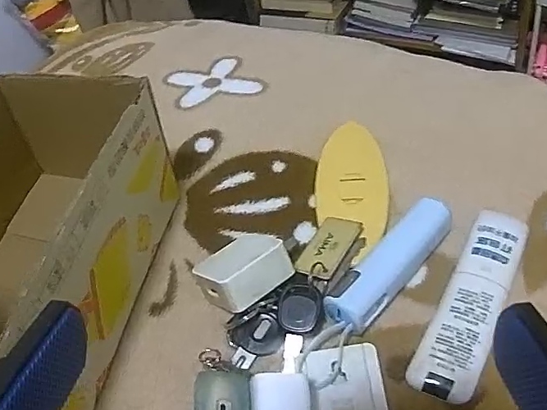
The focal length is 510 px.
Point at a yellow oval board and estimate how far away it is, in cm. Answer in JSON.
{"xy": [352, 184], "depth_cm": 38.0}
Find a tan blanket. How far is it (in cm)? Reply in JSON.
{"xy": [457, 127], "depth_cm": 43.0}
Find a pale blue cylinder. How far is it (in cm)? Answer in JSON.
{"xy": [391, 262], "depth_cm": 30.7}
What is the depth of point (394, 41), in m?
1.203
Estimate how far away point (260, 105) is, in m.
0.476
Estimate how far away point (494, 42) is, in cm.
110.9
